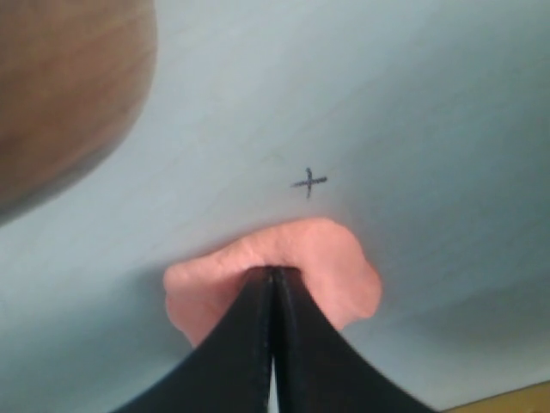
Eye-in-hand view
lens-to-pixel x=235, y=351 distance: 0.075 m.
lens-to-pixel x=522, y=239 distance: 0.107 m.
lens-to-pixel x=57, y=357 distance: 0.125 m.
lens-to-pixel x=125, y=166 distance: 0.103 m.
lens-to-pixel x=45, y=391 distance: 0.130 m.
lens-to-pixel x=497, y=259 distance: 0.109 m.
pixel x=227, y=65 depth: 0.093 m.
Distance (pixel x=227, y=65, pixel x=125, y=166): 0.035 m.
